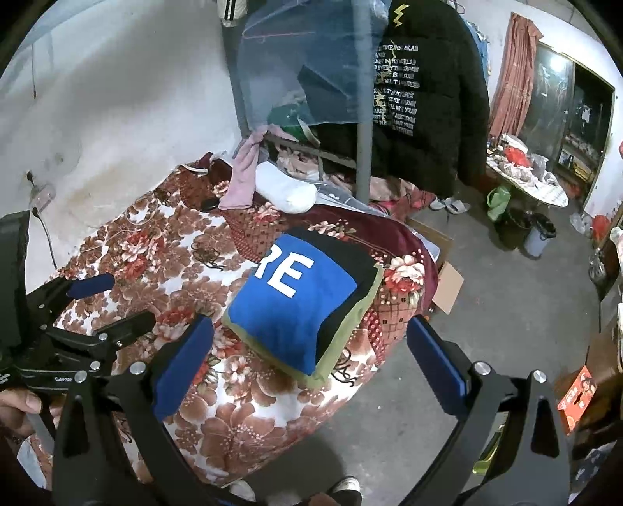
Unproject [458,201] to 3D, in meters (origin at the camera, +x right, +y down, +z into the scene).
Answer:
(1.286, -0.449, 1.798)

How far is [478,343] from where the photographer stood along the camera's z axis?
1.01m

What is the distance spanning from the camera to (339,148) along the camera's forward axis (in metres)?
0.81

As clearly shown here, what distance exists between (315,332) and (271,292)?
0.460ft

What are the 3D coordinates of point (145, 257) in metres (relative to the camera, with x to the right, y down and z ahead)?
(-0.715, 0.024, 0.840)

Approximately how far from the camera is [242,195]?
3.309ft

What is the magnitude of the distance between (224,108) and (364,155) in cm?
90.3

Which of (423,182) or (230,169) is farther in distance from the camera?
(230,169)

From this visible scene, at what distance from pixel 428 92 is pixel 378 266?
0.50m

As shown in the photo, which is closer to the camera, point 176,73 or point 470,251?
point 176,73

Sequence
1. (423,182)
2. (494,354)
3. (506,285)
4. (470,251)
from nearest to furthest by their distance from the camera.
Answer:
(423,182) < (494,354) < (506,285) < (470,251)

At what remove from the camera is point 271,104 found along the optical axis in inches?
39.78

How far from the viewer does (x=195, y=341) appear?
0.297ft

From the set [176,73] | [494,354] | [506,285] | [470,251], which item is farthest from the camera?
[470,251]

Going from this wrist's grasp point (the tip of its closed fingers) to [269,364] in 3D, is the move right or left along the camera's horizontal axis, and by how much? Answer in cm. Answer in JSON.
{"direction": "left", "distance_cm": 10.5}

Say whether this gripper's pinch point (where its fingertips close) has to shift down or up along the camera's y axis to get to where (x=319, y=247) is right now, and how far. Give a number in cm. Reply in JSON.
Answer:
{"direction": "up", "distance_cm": 4.7}

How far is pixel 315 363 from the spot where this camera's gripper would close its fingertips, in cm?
37.0

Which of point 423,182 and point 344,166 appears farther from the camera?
point 344,166

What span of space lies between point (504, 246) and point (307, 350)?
184.3 cm

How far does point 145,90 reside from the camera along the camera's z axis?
2.407 ft

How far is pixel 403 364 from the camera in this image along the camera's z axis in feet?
3.24

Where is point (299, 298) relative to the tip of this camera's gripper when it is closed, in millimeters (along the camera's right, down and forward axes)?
(-31, 65, 383)

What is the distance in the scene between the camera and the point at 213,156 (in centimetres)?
113.4

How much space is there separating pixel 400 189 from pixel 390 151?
216 millimetres

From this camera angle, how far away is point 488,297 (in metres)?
1.19

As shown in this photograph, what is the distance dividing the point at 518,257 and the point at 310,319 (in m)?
1.84

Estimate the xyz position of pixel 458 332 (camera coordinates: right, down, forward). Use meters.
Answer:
(0.791, 0.438, 1.076)
